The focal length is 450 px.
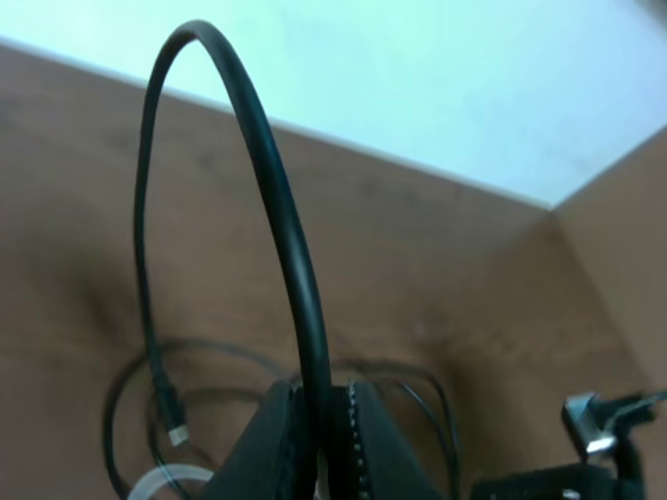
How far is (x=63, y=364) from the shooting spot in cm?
33.4

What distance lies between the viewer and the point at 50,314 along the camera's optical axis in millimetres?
348

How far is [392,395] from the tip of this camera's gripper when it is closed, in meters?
0.414

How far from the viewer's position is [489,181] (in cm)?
87.2

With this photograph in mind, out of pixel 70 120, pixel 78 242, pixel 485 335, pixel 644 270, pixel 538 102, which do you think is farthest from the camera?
pixel 644 270

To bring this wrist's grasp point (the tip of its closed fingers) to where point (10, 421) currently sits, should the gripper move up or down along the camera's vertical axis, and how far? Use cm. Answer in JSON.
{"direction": "down", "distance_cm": 8.2}

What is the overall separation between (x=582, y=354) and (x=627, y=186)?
365 mm

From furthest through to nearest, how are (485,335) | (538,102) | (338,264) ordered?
(538,102) > (485,335) > (338,264)

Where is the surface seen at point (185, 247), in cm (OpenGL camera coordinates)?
(-14.8, 0.2, -44.9)

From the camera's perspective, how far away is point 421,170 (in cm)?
79.9

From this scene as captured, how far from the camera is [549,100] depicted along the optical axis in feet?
2.365

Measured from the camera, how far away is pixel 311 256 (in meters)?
0.538

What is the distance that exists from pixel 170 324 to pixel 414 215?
428 mm

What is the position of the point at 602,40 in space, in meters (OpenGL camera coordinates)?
(0.384, 0.299, -0.644)

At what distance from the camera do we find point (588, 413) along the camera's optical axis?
344 millimetres

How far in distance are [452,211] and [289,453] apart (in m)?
0.742

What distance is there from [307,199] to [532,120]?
0.424 m

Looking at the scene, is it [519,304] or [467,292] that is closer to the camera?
[467,292]

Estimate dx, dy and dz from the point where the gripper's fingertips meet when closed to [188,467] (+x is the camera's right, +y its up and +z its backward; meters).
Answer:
(-0.108, -0.132, -0.246)

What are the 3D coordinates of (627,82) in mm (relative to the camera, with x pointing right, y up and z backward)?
(472, 269, -726)

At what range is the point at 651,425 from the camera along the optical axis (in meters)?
0.725

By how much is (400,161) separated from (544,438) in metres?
0.461

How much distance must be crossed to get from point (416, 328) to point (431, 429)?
0.404 ft

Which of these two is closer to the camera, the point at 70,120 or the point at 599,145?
the point at 70,120

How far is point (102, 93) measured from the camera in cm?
50.4

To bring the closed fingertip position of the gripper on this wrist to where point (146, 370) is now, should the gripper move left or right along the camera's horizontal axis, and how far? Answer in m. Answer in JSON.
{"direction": "left", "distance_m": 0.150}

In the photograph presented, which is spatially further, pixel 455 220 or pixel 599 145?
pixel 599 145
